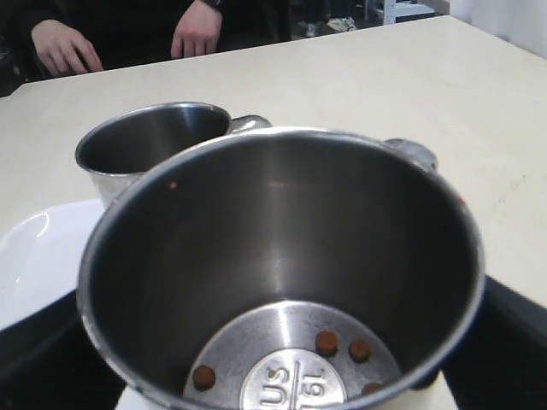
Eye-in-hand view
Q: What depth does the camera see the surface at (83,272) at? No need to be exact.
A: 9 centimetres.
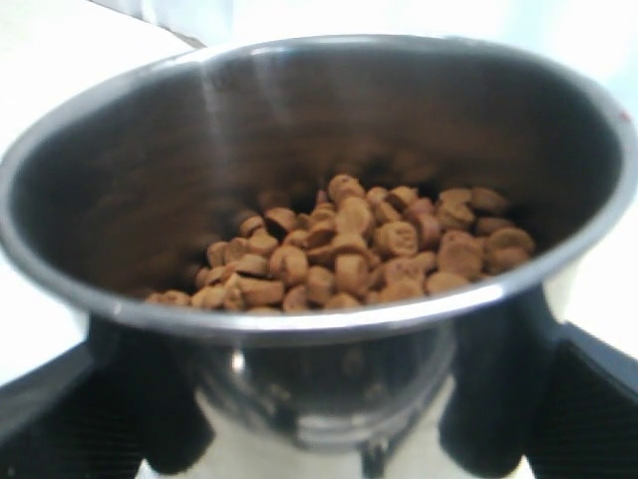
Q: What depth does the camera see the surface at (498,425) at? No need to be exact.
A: 8 centimetres.
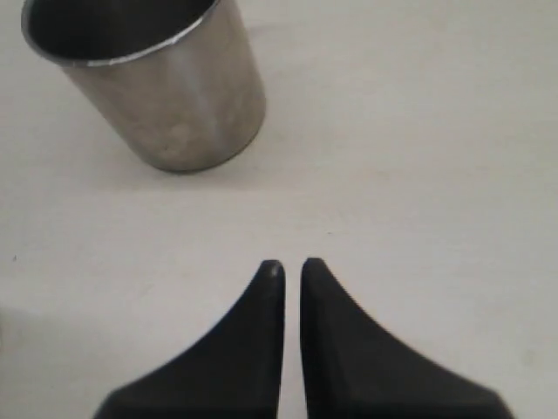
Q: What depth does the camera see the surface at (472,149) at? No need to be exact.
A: 21 centimetres.
